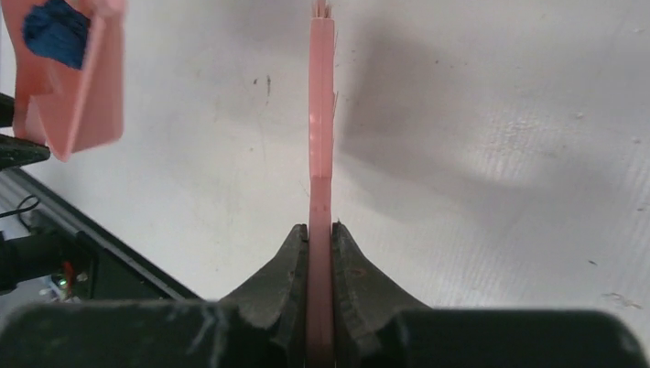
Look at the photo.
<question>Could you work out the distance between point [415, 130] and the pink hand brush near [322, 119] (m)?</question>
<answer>0.140</answer>
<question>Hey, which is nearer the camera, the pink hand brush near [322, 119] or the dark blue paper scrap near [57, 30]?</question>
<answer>pink hand brush</answer>
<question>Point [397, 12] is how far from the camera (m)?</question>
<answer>0.273</answer>
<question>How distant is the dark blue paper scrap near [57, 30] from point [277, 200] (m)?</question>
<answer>0.202</answer>
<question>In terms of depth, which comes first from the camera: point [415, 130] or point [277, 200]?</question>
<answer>point [415, 130]</answer>
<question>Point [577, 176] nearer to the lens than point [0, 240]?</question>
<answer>Yes.</answer>
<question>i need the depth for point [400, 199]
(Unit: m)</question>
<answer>0.286</answer>
